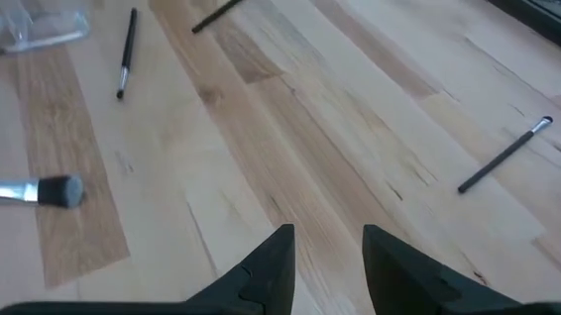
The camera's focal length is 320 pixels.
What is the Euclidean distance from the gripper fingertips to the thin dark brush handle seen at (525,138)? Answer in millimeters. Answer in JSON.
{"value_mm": 259}
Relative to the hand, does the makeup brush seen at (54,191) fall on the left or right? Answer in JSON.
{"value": "left"}
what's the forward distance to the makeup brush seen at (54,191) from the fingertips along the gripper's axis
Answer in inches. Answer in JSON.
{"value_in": 3.7}
